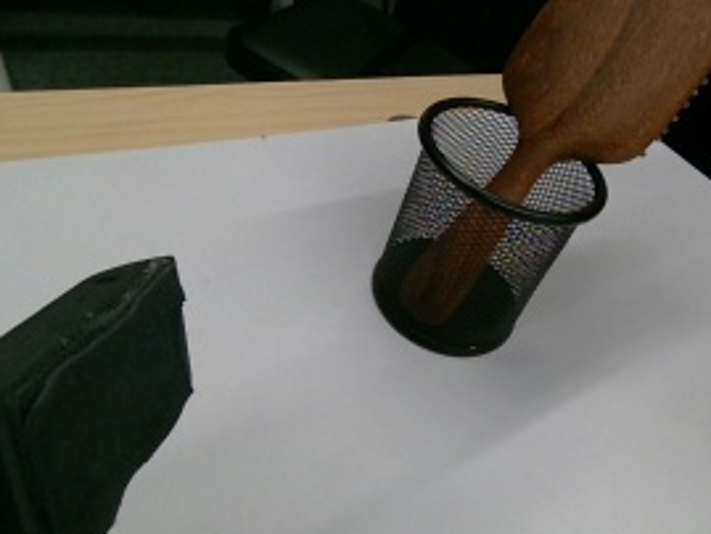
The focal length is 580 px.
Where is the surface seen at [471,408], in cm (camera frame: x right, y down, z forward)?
(5.6, 6.8, 26.9)

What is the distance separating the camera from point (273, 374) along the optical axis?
261 mm

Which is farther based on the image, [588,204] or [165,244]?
[165,244]

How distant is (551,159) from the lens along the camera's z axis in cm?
26.5

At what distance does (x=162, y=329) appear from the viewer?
0.084 metres

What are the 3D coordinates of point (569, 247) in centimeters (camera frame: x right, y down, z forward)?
(14.8, -1.4, 38.2)

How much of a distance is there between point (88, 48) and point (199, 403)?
1652mm

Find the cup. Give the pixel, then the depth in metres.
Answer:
(487, 223), 0.233 metres

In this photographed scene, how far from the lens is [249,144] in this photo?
0.381 m

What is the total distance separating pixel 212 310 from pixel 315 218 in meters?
0.092

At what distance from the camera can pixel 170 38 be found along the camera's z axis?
178.4 centimetres

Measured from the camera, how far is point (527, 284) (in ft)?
0.854

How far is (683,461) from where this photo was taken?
10.72 inches

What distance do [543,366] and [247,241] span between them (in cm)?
17.2

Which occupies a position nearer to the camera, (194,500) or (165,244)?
(194,500)

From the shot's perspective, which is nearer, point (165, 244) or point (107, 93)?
point (165, 244)

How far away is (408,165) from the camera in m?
0.405

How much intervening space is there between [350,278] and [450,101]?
10.7 centimetres
